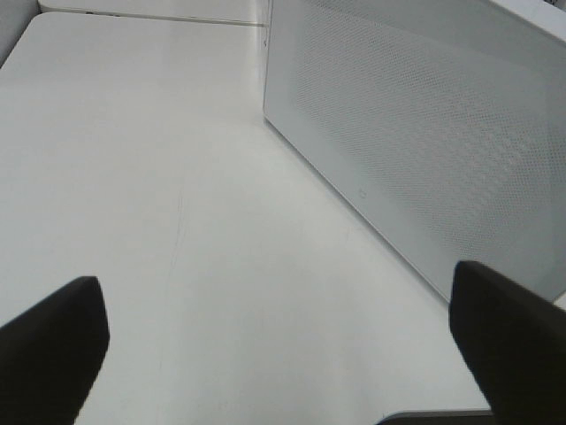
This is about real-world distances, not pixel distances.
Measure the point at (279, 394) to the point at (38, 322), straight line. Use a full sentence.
The distance of the point at (279, 394) from the point at (38, 322) is about 28.6 centimetres.
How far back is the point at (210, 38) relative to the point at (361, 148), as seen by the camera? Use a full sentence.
Measured from the camera, the point at (210, 38) sits behind the point at (361, 148) by 24.9 centimetres.
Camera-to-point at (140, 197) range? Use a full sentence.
The point at (140, 197) has a depth from the camera of 45.6 centimetres.
